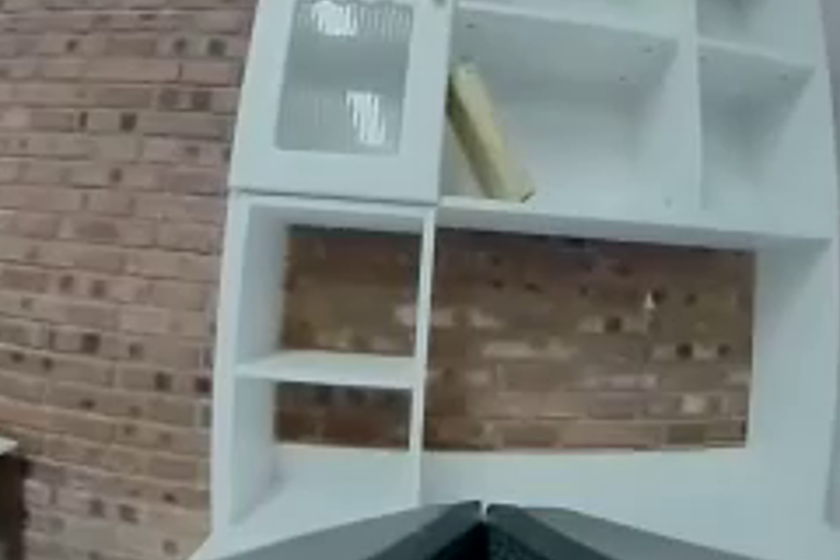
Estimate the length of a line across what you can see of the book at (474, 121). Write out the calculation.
Actual size ~ 22.3 cm
Edge pixels: (451, 71), (511, 201)
Size in the image = sqrt((511 - 451)**2 + (201 - 71)**2) = 143 px
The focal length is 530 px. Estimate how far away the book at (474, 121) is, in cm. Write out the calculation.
Distance = focal length * actual size / size in the image = 530 * 22.3 / 143 = 82.7 cm
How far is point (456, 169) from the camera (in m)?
0.934
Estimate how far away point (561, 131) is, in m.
1.049
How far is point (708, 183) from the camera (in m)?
1.068
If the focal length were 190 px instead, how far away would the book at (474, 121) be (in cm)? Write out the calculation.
Distance = focal length * actual size / size in the image = 190 * 22.3 / 143 = 29.6 cm
